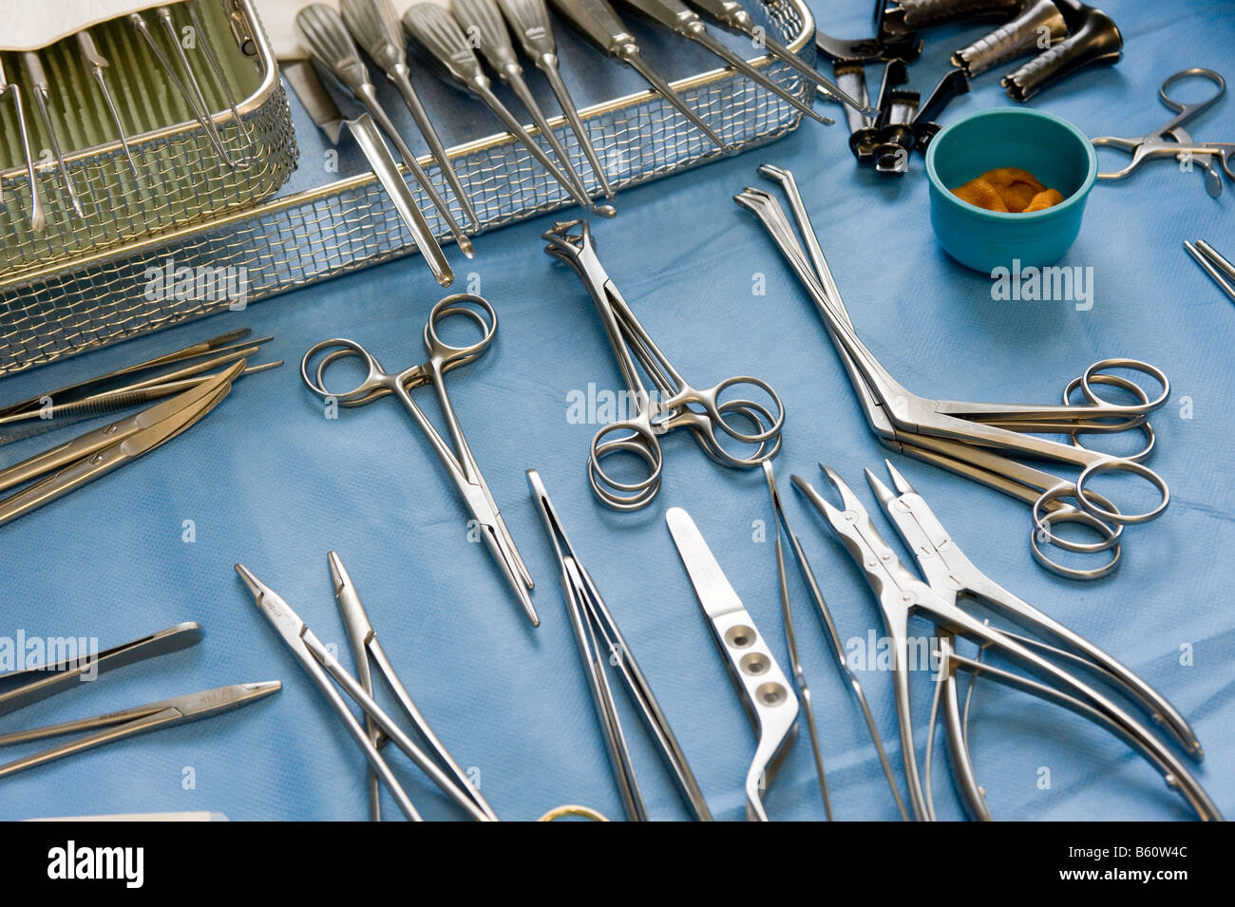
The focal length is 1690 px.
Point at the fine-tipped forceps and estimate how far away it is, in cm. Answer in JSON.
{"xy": [983, 424], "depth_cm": 53.1}
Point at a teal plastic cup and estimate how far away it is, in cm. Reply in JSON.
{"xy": [1009, 149], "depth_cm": 58.3}
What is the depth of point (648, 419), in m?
0.538
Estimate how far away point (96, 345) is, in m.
0.571
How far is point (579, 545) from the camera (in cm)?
52.6
